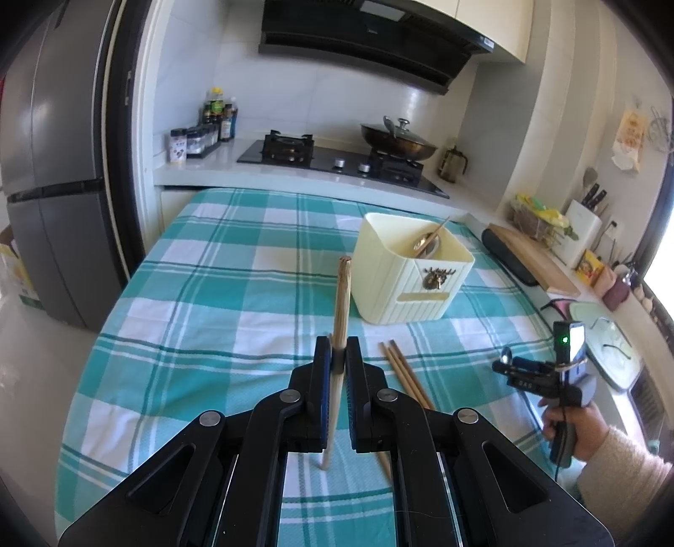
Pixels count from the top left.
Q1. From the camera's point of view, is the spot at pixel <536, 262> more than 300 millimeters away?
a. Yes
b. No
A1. a. Yes

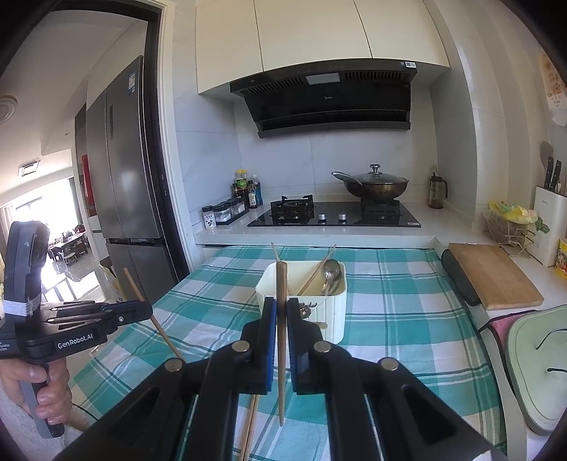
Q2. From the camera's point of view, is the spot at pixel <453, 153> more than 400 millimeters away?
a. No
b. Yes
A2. b. Yes

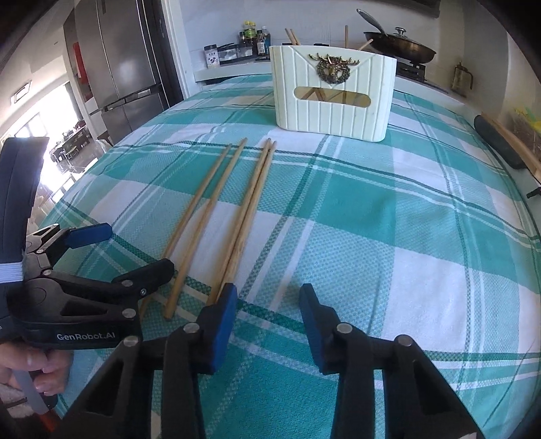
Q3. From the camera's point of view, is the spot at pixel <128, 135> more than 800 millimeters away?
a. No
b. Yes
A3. a. No

